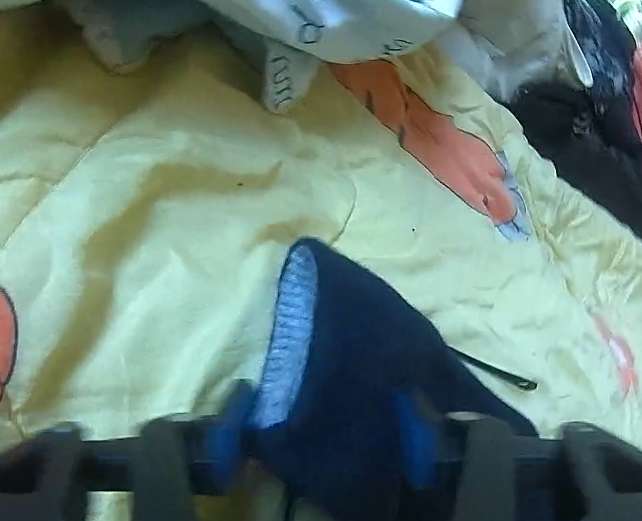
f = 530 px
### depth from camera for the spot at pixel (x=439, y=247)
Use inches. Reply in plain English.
Measured from the camera, the spot at pixel (x=439, y=247) is 11.8 in away.

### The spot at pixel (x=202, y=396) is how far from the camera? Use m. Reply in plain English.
Measured from the camera, the spot at pixel (x=202, y=396) is 0.159 m away.

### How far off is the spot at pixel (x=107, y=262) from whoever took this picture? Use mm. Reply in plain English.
The spot at pixel (x=107, y=262) sits 151 mm from the camera.

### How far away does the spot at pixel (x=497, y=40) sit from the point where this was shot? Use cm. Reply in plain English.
From where the picture was taken, the spot at pixel (x=497, y=40) is about 48.6 cm away.

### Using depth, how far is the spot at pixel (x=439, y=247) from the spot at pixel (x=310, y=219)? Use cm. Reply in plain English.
The spot at pixel (x=439, y=247) and the spot at pixel (x=310, y=219) sit about 9.9 cm from each other.

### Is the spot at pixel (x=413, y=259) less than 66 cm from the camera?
yep

